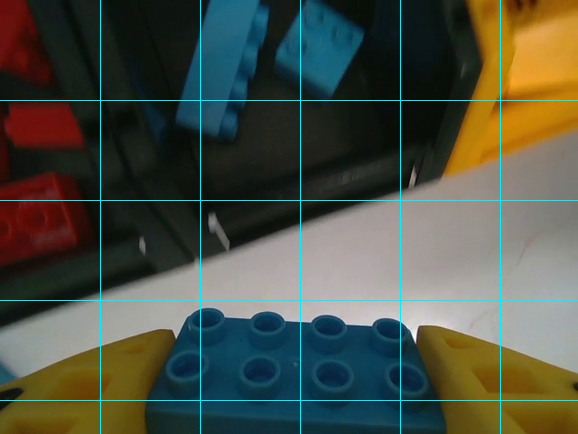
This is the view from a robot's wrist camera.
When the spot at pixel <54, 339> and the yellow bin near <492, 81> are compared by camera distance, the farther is the spot at pixel <54, 339>.
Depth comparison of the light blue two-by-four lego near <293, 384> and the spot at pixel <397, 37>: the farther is the spot at pixel <397, 37>.
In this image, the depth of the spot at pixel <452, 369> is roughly 0.072 metres.
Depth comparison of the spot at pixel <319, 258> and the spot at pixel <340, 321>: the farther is the spot at pixel <319, 258>.
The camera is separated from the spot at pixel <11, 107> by 0.143 metres.
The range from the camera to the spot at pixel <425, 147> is 0.149 metres.
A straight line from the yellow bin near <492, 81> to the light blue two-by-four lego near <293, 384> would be 0.119 metres long.
